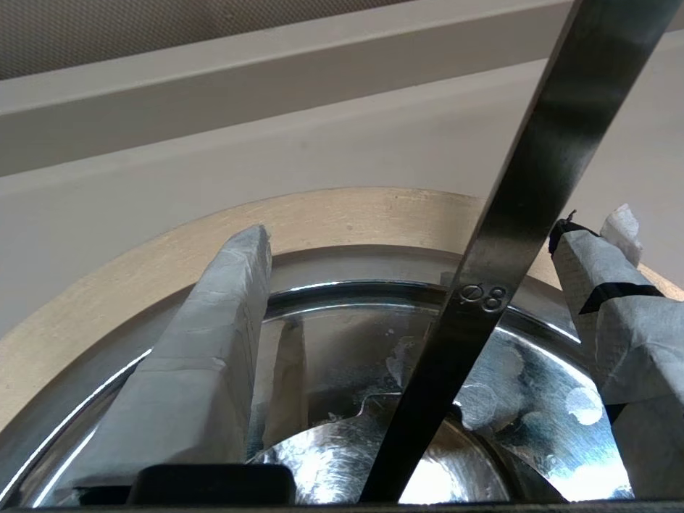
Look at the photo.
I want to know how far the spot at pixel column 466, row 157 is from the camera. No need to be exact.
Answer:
18 centimeters
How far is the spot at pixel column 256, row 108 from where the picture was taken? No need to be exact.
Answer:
18 centimeters
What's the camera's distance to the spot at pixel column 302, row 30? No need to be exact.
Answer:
17 centimeters
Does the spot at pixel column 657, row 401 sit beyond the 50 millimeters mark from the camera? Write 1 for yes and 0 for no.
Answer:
1
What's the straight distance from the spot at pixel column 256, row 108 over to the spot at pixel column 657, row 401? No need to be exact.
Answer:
16 centimeters
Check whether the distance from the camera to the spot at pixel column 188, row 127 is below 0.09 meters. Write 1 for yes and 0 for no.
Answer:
0
